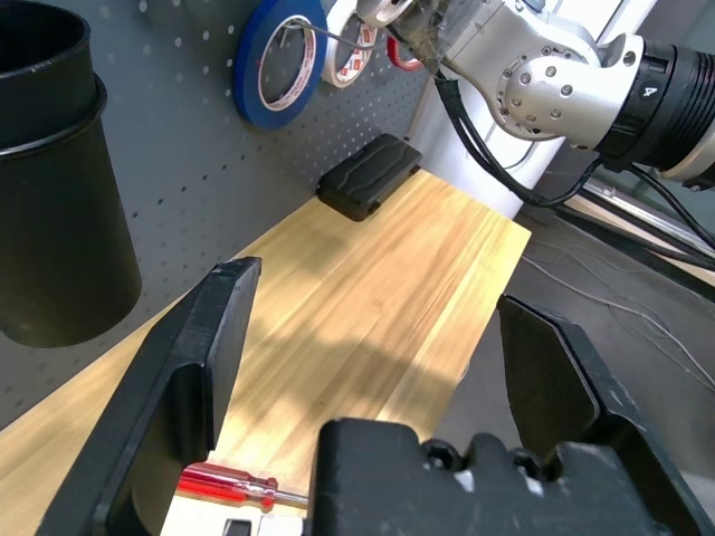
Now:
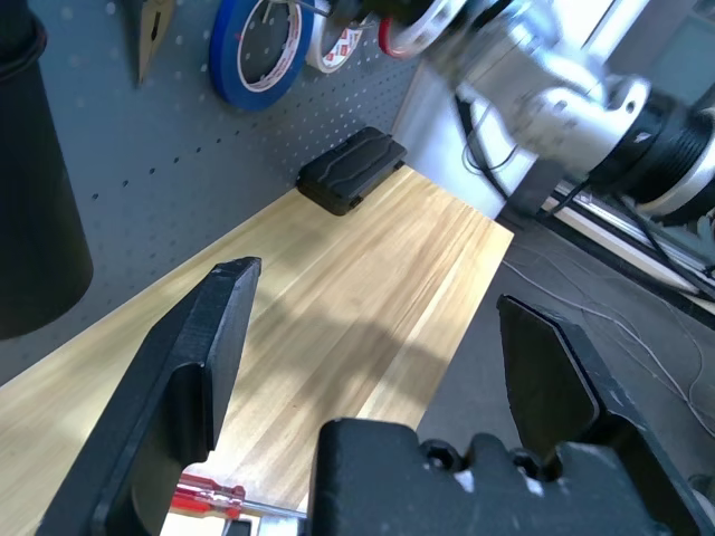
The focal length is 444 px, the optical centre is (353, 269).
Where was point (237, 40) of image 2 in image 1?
[257, 65]
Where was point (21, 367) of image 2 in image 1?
[73, 372]
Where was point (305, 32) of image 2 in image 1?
[320, 53]
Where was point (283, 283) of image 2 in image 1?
[306, 288]
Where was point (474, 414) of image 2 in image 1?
[499, 412]
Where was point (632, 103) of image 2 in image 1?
moved
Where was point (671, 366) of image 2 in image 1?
[705, 361]
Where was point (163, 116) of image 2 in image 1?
[193, 139]
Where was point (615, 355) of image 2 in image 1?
[644, 350]
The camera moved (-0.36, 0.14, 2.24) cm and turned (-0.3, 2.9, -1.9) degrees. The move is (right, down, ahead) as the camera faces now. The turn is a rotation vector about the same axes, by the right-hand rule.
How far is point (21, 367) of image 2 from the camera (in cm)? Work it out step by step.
In image 1: (73, 372)
Lens distortion: small
With the camera's turn undone = (73, 372) rotated by (0.3, -2.9, 1.9) degrees = (37, 363)
Disparity in x = 37 - 21 = 16 px
Pixels from centre = 37 - 353 = -316 px
Depth = (focal length * move right - pixels from centre * move ahead) / disparity = (444 * (-0.36) - (-316) * 2.24) / 16 = (-159.84 - (-707.84)) / 16 = 548 / 16 = 34.2 cm
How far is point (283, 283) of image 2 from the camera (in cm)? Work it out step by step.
In image 1: (306, 288)
Lens distortion: small
With the camera's turn undone = (306, 288) rotated by (0.3, -2.9, 1.9) degrees = (283, 284)
Disparity in y = 284 - 283 = 1 px, too small to triangulate
Depth ≈ 49.5 cm
